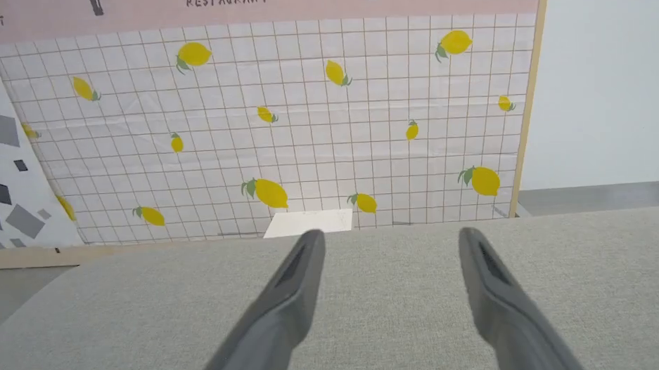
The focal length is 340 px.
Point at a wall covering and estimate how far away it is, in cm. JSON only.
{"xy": [235, 98], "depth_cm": 79.7}
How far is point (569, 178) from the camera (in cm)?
115.8
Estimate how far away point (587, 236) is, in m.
0.41
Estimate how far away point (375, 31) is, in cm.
75.1
